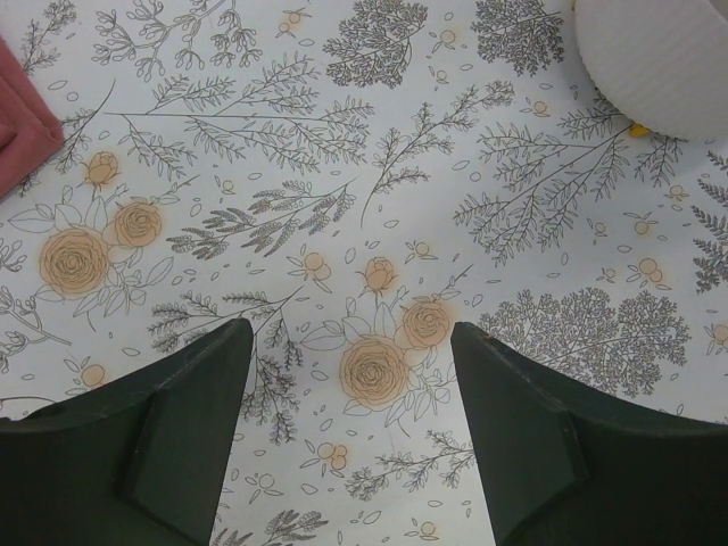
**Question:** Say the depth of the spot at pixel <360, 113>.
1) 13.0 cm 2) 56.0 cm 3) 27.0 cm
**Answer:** 3

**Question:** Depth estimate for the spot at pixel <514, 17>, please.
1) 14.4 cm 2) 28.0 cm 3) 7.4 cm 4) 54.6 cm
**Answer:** 2

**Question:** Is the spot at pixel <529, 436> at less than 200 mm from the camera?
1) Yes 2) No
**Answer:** 1

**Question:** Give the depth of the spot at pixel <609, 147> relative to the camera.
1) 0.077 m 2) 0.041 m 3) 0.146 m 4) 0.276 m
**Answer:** 4

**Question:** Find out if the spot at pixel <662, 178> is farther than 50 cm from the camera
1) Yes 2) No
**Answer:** 2

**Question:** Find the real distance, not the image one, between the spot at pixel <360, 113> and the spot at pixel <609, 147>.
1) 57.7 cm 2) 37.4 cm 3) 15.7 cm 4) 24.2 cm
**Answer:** 3

